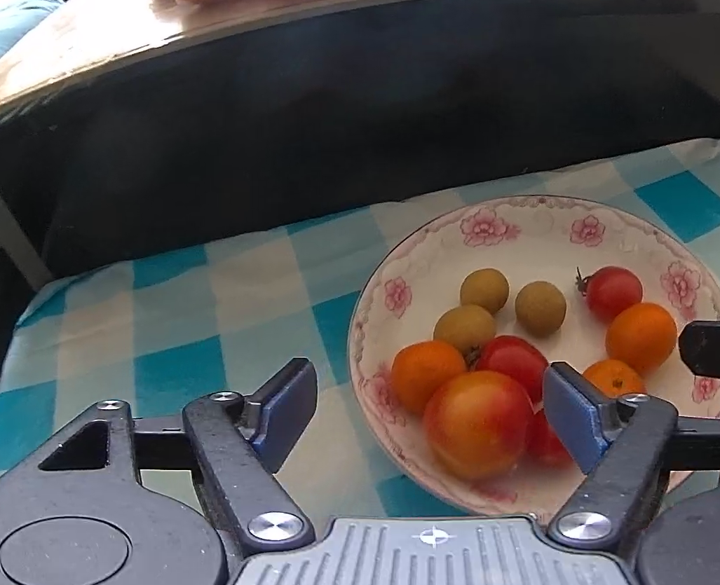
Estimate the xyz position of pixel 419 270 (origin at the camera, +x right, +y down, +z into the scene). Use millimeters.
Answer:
(31, -11, 272)

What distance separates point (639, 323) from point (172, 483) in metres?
0.23

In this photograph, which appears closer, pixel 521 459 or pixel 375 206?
pixel 521 459

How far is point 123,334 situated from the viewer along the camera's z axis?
299 mm

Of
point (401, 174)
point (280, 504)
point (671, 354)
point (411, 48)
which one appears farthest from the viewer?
point (401, 174)

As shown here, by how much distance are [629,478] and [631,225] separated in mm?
221

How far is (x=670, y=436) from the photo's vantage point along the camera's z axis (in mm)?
81

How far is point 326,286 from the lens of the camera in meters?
0.30

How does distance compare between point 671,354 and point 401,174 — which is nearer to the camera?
point 671,354

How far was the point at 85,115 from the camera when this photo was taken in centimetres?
25.2

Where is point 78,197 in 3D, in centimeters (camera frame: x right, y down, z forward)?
(-18.0, -5.5, 29.5)

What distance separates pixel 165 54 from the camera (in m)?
0.23

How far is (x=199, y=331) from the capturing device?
29.4 cm

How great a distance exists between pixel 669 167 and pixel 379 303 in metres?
0.24

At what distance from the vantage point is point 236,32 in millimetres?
225

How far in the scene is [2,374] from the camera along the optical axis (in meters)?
0.28

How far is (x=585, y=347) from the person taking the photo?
0.24m

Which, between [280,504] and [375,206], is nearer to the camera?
[280,504]

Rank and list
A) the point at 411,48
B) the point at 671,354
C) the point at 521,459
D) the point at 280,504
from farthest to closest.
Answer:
the point at 411,48 > the point at 671,354 > the point at 521,459 > the point at 280,504

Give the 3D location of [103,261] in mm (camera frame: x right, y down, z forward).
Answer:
(-182, -18, 338)

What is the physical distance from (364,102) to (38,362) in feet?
0.85

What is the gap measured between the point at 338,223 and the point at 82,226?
0.569ft
